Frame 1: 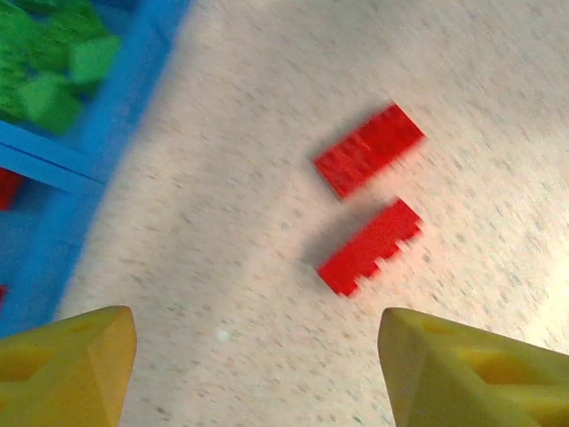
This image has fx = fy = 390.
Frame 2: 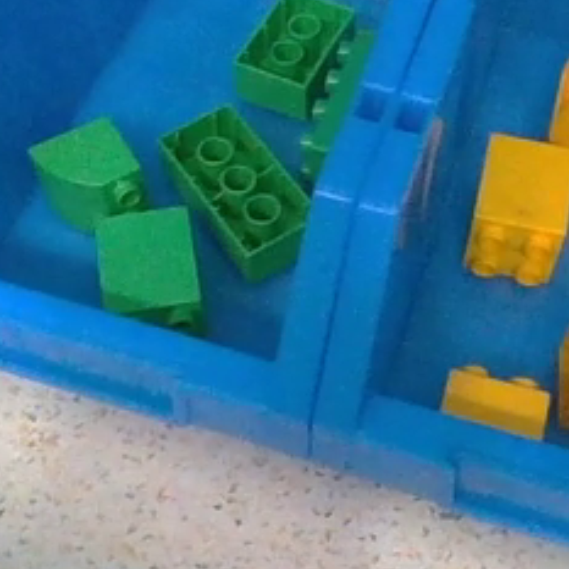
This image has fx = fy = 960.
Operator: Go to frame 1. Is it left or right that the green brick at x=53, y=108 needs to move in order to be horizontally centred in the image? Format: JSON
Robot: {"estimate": "right"}
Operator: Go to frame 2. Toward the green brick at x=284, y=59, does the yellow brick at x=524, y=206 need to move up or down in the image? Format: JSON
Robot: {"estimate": "up"}
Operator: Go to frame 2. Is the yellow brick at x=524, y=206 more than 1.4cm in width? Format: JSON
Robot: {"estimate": true}
